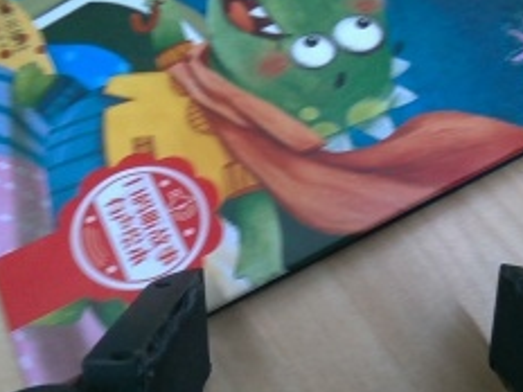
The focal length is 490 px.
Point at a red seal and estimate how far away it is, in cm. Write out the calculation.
Position in the image: (138, 233)
Edges: (0, 290), (213, 187)
Size in the image = √((213 − 0)² + (290 − 187)²) = 237 px
Real size ≈ 5.2 cm
Depth = focal length × real size / size in the image = 490 × 5.2 / 237 = 10.8 cm
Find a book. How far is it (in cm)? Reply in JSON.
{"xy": [190, 131], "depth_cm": 12.1}
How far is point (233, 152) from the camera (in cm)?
11.8
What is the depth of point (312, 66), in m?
0.127
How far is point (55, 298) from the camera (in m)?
0.106
